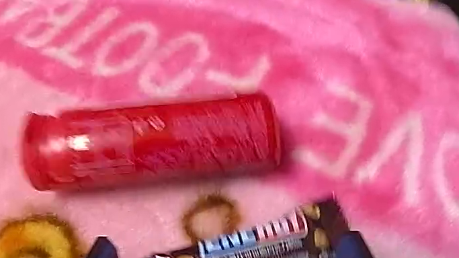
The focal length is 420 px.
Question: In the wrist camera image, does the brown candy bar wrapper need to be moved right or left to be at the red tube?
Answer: left

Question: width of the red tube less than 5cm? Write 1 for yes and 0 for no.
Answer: 1

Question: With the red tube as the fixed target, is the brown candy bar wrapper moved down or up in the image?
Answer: up

